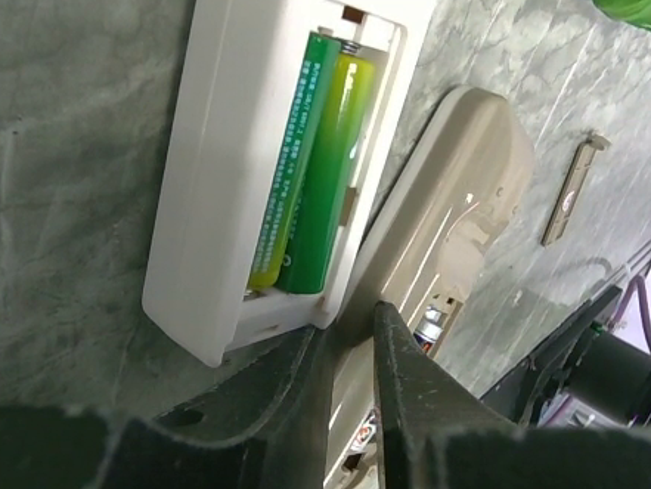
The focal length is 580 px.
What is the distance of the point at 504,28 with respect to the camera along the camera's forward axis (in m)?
0.163

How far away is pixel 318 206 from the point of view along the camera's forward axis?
10.6 centimetres

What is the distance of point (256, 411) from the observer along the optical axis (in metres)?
0.080

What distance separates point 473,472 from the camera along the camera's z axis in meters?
0.032

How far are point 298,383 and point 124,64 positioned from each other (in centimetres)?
5.5

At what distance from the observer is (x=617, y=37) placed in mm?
238

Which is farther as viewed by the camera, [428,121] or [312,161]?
[428,121]

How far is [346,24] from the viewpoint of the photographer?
0.300 ft

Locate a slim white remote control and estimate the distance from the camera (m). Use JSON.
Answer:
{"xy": [226, 123], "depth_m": 0.085}

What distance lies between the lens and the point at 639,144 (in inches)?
14.25

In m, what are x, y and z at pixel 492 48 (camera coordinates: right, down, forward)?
(0.048, -0.057, 0.163)

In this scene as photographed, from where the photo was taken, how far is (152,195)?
3.97 inches

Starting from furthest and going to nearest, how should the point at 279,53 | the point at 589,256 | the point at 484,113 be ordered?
the point at 589,256 → the point at 484,113 → the point at 279,53

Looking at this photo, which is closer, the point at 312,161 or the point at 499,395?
the point at 312,161

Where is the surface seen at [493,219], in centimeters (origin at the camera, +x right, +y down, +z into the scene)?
(4.9, -0.7, 16.4)

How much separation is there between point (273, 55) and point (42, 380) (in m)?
0.067

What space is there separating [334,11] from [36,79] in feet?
0.140

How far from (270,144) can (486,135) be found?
0.077 metres
